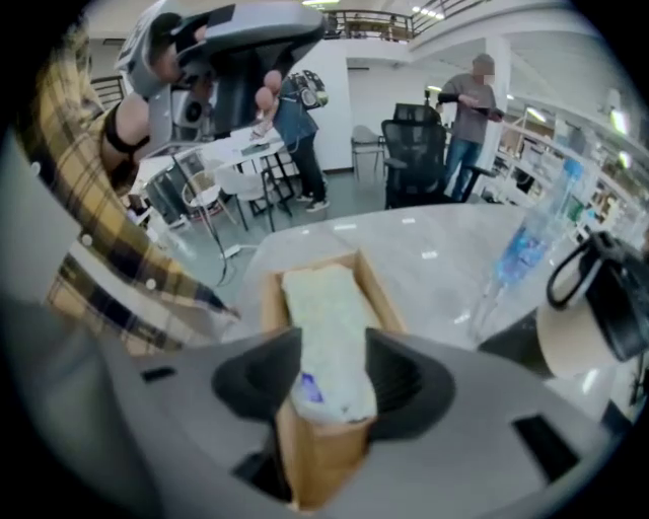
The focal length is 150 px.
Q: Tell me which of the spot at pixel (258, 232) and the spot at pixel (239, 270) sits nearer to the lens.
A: spot at pixel (239, 270)
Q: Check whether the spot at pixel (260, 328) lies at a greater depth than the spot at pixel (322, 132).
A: no
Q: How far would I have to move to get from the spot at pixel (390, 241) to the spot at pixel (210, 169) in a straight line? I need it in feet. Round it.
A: 8
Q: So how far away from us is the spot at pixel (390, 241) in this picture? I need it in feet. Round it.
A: 1
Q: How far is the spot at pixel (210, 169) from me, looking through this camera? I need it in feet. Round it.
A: 5
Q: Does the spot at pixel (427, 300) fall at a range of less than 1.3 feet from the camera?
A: yes
